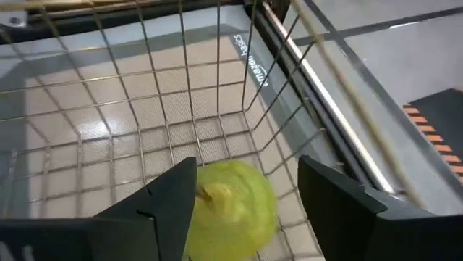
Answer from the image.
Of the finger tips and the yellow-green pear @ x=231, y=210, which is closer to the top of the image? the finger tips
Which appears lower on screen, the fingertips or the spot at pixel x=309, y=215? the spot at pixel x=309, y=215
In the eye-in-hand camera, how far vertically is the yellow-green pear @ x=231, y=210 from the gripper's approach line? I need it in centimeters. down 4.3
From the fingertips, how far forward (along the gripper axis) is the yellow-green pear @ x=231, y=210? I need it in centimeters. 2.3
